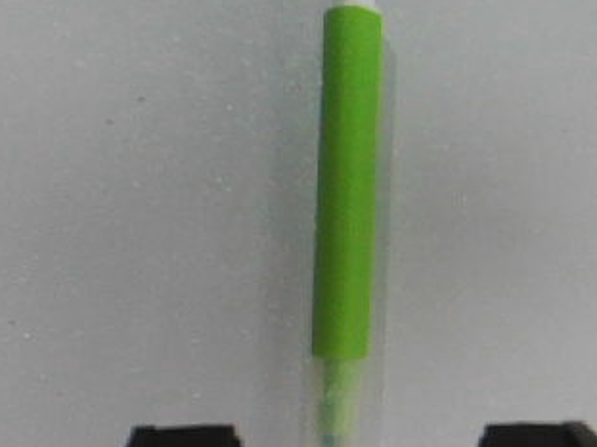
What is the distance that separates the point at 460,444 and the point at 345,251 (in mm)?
62

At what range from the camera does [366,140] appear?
25.3 centimetres

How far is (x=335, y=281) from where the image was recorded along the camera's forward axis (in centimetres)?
25.1

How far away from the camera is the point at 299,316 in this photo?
0.262 m

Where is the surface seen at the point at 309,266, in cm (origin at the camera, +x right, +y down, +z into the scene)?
(0.3, 1.2, 26.3)

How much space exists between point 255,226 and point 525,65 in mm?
88

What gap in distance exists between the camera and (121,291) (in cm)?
26.8

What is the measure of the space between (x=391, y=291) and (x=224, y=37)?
87 millimetres

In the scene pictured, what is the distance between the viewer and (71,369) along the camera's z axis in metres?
0.268

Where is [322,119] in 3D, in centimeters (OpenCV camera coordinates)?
(0.7, -2.9, 25.9)

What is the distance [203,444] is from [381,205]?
16.0 cm

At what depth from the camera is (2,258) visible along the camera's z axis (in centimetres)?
27.3

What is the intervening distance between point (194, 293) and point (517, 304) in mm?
90

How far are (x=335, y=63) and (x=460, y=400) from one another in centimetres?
9.8

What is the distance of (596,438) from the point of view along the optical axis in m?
0.108

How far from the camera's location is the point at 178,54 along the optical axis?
0.273 meters

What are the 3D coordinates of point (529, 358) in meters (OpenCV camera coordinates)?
(0.063, 0.037, 0.254)

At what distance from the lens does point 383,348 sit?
0.849 ft
